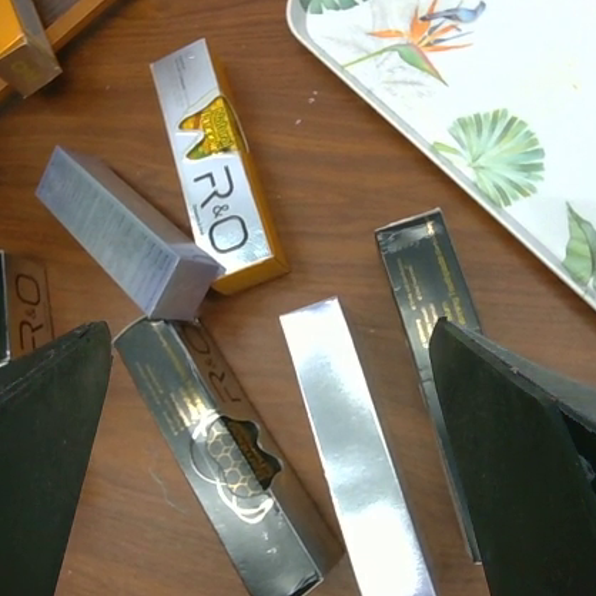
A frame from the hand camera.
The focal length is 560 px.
Does 7 cm of forward motion undershoot the gold toothpaste carton at pixel (231,224), in terms of where the gripper's fingertips end up?
Answer: Yes.
Right or left — which way should the gripper go to back away from the gold toothpaste carton at pixel (231,224)?
Answer: Right.
